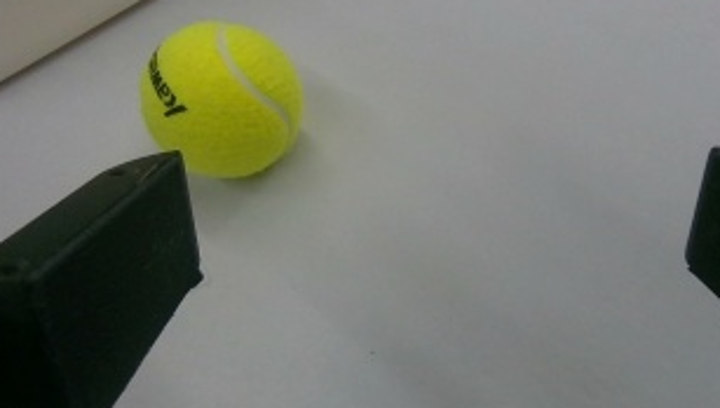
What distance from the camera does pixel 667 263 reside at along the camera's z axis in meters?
0.19

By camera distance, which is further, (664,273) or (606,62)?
(606,62)

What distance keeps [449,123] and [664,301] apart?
0.403 feet

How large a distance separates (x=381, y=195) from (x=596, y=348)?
0.11 meters

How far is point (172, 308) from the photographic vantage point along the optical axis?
0.09 metres

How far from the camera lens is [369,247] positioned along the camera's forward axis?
214 mm

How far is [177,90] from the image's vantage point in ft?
0.64

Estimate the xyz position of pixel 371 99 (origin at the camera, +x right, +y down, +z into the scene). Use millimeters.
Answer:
(7, -54, 264)

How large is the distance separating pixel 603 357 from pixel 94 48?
0.32 metres

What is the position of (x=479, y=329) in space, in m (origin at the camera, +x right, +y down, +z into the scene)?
(0.045, 0.046, 0.188)

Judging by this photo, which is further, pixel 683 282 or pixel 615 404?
pixel 683 282

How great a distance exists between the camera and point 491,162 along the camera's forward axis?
9.13 inches

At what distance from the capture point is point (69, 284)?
0.06 meters

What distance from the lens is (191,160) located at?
210 mm

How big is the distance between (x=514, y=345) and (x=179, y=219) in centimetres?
13.7

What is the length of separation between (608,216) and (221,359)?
16.4 centimetres

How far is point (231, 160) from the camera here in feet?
0.69

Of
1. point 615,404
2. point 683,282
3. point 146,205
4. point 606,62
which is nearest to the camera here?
point 146,205

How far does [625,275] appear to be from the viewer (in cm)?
19.2

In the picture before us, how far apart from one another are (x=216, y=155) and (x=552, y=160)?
0.15 meters

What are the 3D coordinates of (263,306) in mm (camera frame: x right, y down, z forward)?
(-37, 39, 204)

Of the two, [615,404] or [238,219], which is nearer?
[615,404]

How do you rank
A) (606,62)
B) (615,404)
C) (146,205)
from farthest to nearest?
(606,62), (615,404), (146,205)
